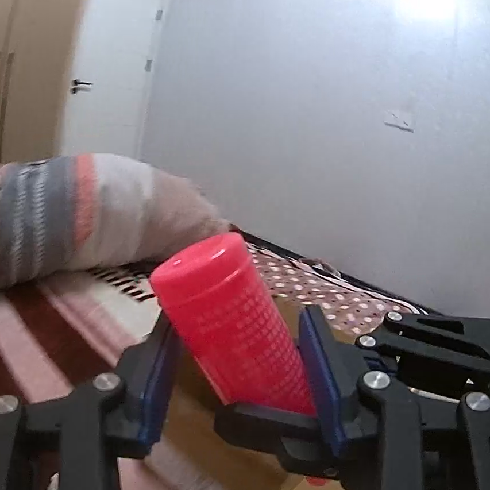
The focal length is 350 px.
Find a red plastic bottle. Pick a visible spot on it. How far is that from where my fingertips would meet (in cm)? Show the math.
Where the fingertips would meet: at (239, 313), depth ≈ 13.1 cm
Red plastic bottle: at (212, 294), depth ≈ 9.7 cm
Ahead = object depth - fingertip depth = 9.7 - 13.1 = -3.4 cm
Right of the fingertips ≈ -0.8 cm
Down from the fingertips ≈ -1.5 cm
Distance = √(ahead² + right² + down²) = √((-3.4)² + (-0.8)² + (-1.5)²) = 3.8 cm
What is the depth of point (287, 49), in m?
2.095
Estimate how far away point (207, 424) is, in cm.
20.0
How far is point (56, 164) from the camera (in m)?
0.616
